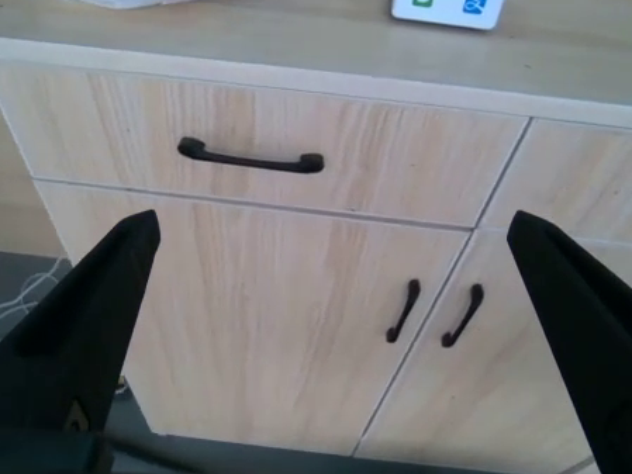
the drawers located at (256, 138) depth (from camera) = 40.7 centimeters
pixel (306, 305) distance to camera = 59.5 centimeters
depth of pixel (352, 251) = 50.8 centimeters
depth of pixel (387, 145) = 40.3 centimeters
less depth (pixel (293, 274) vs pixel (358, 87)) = Pixel (358, 87)
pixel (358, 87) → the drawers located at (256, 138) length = 9.7 centimeters
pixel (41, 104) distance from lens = 39.9 centimeters
